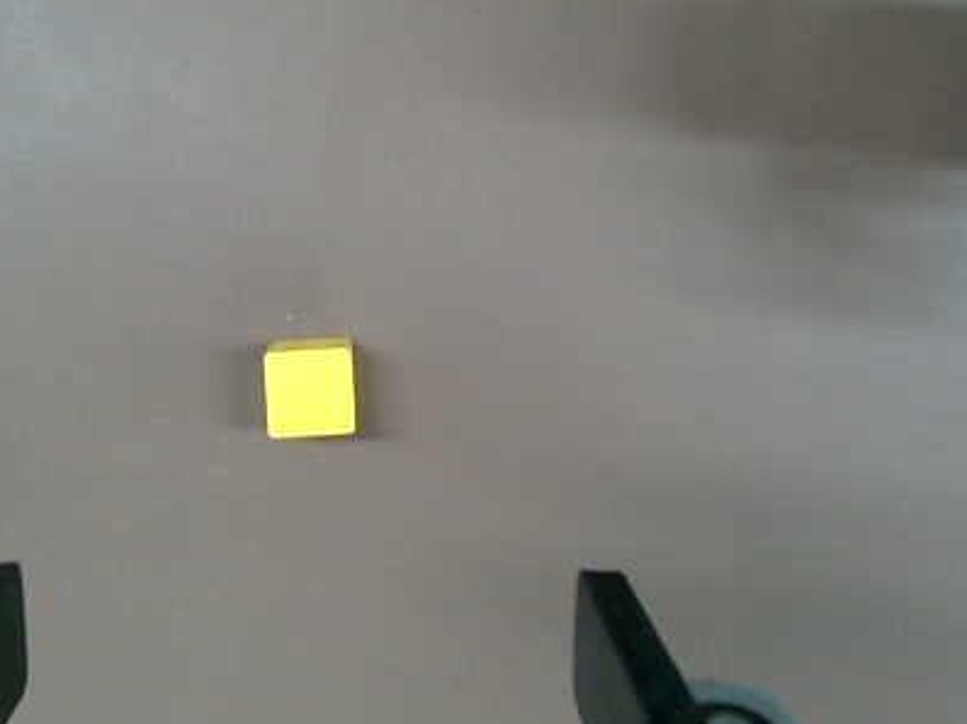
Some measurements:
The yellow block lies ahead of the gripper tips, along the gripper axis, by 14.1 inches.
